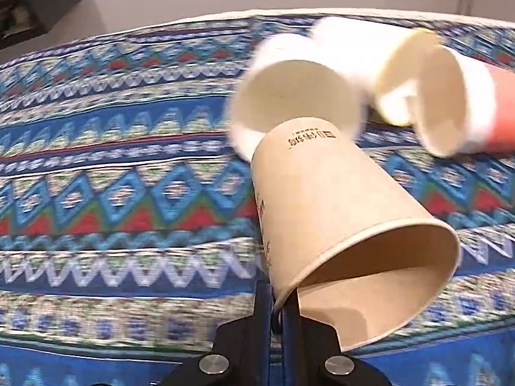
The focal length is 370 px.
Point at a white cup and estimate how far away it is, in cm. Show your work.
Position in the image: (288, 82)
Endpoints: (227, 106), (346, 79)
Apparent span = √((346 − 227)² + (106 − 79)²) = 122 px
True span ≈ 6.7 cm
Depth = focal length × true span / apparent span = 370 × 6.7 / 122 = 20.3 cm
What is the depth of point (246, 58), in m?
0.34
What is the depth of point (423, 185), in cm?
21.6
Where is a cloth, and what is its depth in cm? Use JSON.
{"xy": [65, 236], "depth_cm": 19.9}
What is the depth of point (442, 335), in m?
0.15
